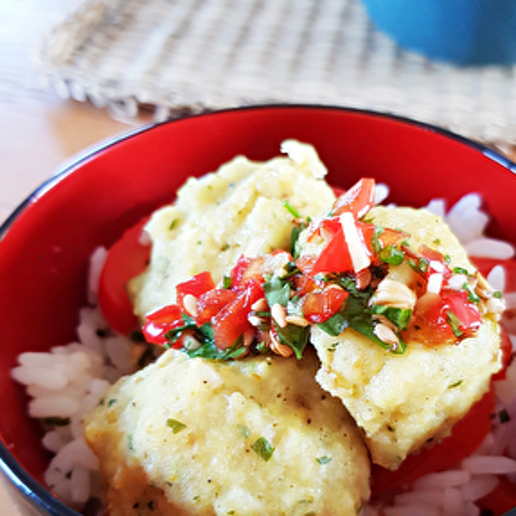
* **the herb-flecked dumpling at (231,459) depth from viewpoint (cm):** 17.8
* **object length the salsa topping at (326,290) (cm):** 5.6
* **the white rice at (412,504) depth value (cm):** 20.1
